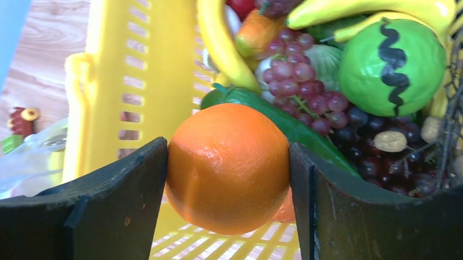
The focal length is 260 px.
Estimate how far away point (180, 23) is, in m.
0.292
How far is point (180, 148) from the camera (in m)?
0.134
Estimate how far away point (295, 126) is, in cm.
24.1
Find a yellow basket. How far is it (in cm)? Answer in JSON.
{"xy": [136, 75], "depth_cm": 22.8}
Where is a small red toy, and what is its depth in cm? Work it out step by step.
Pixel: (23, 116)
Edges: (18, 134), (26, 108)
Apparent size = √((26 - 18)² + (134 - 108)²) = 27 px
Actual size ≈ 5.9 cm
Distance from the camera = focal length · actual size / apparent size = 260 · 5.9 / 27 = 56.8 cm
